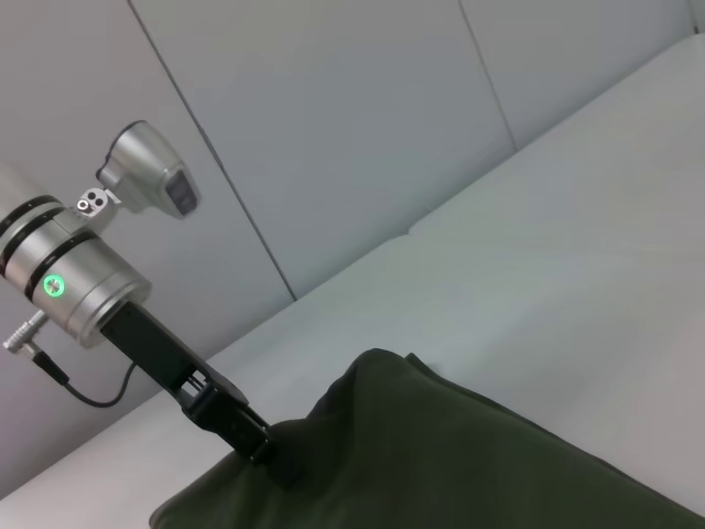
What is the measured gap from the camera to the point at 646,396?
37.7 centimetres

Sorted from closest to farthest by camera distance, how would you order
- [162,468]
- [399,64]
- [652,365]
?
[652,365], [162,468], [399,64]

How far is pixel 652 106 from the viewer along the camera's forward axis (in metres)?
0.835

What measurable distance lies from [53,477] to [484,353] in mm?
456

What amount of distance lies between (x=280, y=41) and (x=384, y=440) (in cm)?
52.7

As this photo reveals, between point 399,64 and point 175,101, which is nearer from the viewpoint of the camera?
point 175,101

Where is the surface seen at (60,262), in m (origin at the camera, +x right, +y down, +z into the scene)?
(-0.185, -0.003, 0.417)

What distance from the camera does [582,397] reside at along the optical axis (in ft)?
1.316

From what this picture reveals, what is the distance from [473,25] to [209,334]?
0.530m

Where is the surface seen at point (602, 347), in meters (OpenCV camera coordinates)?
(0.158, 0.052, 0.437)

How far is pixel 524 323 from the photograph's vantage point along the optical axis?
1.672 feet

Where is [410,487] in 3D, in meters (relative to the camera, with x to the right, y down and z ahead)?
(0.030, 0.129, 0.393)

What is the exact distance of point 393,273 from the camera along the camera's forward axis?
0.736 m

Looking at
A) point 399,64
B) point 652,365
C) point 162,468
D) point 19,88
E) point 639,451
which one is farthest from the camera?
point 399,64

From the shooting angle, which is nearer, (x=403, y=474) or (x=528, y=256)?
(x=403, y=474)

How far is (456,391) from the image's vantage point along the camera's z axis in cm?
46.0

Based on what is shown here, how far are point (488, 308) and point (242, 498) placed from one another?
0.251 meters

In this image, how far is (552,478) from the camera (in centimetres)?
34.1

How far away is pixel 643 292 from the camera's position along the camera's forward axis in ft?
1.548

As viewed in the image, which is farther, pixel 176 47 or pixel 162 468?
pixel 176 47

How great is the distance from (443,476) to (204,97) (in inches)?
20.94

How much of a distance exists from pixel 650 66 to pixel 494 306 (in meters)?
0.640

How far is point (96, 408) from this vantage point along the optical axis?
74.0cm
